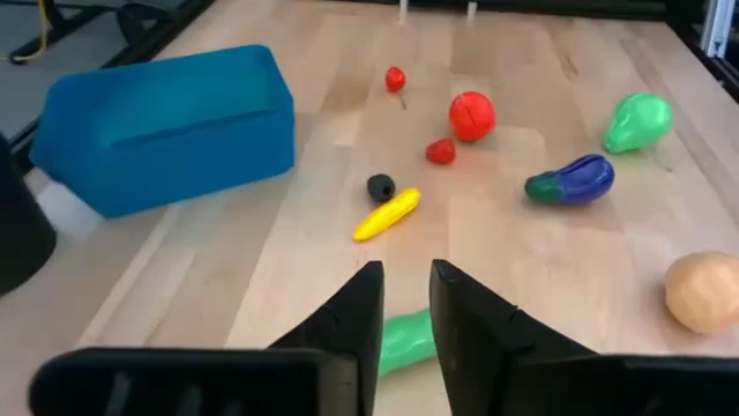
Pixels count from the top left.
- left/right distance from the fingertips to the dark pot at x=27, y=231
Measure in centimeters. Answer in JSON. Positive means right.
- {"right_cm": -24.8}
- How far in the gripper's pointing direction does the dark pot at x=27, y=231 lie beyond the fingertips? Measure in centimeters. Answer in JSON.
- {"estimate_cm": 13.7}
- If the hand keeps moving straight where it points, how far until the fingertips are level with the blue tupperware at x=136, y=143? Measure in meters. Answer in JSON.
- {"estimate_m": 0.174}
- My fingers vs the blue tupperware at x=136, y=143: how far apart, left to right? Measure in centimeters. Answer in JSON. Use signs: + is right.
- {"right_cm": -18.3}
